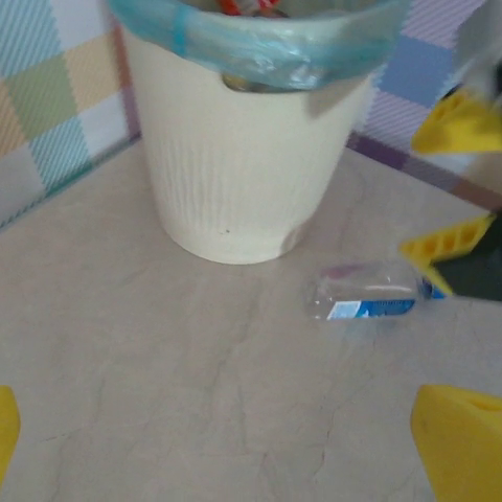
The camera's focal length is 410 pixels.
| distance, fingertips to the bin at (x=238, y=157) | 307 mm |
